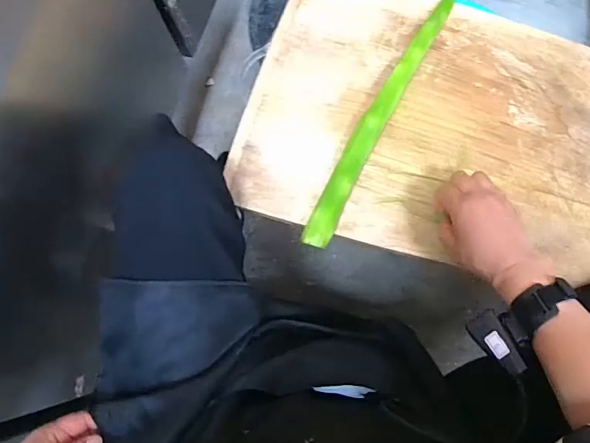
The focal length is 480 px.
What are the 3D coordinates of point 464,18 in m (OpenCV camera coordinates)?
(0.218, -0.267, 0.558)

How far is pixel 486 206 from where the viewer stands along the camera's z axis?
1.445 ft

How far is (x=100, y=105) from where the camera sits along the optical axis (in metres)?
0.557

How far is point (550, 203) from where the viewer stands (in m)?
0.511

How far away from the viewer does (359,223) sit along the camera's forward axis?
20.55 inches

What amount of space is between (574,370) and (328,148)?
1.153ft

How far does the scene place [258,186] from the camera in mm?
541

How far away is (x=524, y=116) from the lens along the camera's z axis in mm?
531

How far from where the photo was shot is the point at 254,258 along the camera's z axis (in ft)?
2.890

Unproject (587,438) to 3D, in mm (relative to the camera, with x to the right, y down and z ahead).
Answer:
(204, 173, 281)

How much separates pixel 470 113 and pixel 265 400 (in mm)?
398

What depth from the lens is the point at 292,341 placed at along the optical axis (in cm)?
48.4

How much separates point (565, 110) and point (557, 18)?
0.695m

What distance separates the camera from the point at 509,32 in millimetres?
551

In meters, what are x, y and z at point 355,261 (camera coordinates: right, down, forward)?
(0.109, 0.073, 0.862)
